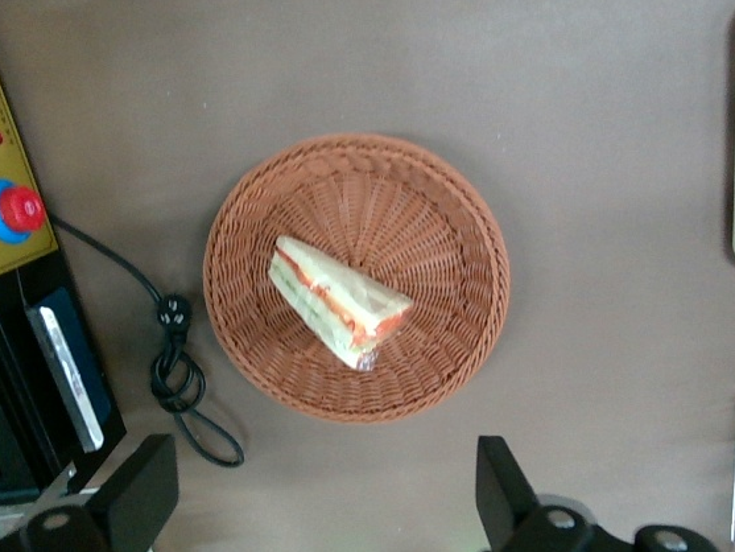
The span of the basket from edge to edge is 296 mm.
